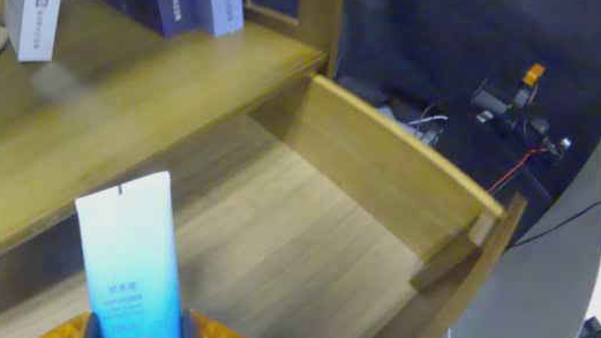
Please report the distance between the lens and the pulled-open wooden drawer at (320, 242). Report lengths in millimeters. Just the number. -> 324
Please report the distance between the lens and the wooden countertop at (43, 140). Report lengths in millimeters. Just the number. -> 213
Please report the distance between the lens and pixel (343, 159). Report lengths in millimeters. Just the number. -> 351
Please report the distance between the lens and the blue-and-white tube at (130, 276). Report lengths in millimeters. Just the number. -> 130
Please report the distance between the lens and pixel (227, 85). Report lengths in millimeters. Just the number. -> 274
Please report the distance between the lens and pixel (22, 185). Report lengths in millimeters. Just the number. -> 185
